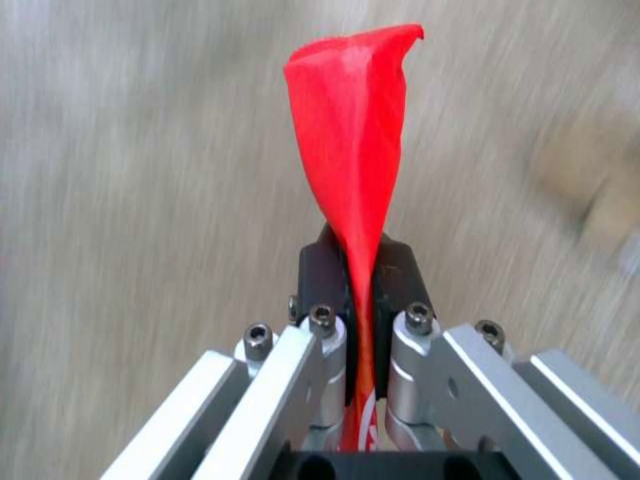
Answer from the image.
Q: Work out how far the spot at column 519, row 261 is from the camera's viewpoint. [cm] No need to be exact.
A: About 27 cm from the camera.
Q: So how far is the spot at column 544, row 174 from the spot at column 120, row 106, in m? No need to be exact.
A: Around 0.40 m, point to point.
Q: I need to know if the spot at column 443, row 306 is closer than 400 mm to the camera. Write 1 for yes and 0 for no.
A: 1
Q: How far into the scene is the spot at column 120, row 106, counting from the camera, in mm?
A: Somewhere near 315 mm.
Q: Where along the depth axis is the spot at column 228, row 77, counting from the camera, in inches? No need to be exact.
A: It's about 13 in away.
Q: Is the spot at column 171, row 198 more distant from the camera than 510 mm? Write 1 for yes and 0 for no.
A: 0
